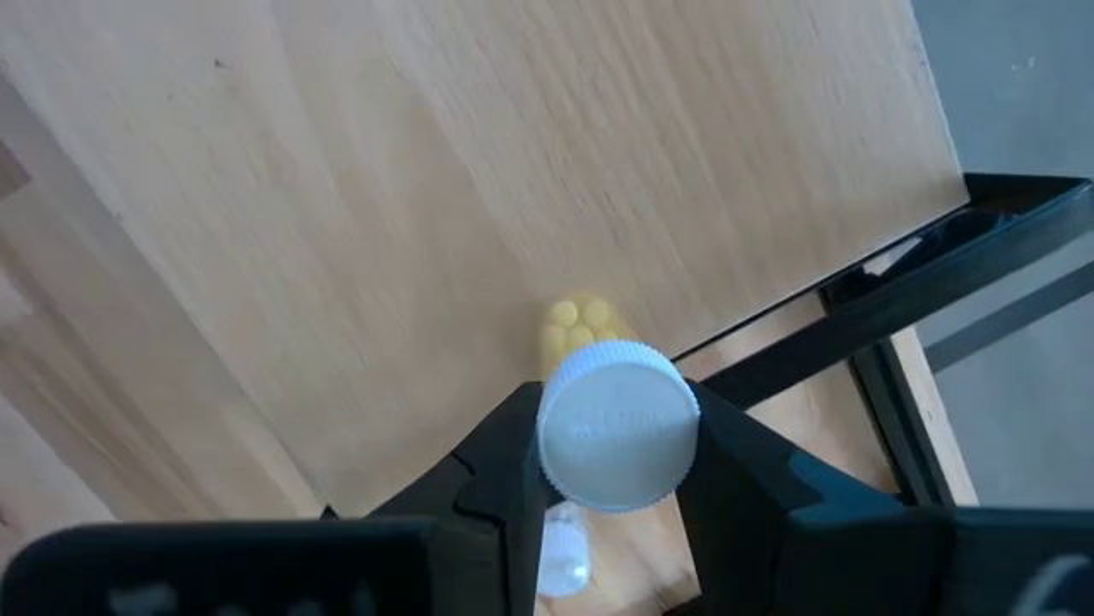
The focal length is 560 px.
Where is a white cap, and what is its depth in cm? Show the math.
Location: (617, 421)
Opposite edges: (617, 341), (617, 510)
Apparent size = 510 - 341 = 169 px
Real size ≈ 2.7 cm
Distance from the camera = focal length × real size / apparent size = 560 × 2.7 / 169 = 8.9 cm
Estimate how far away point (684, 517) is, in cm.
9.1
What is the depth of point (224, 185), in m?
0.134
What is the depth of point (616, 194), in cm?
14.2
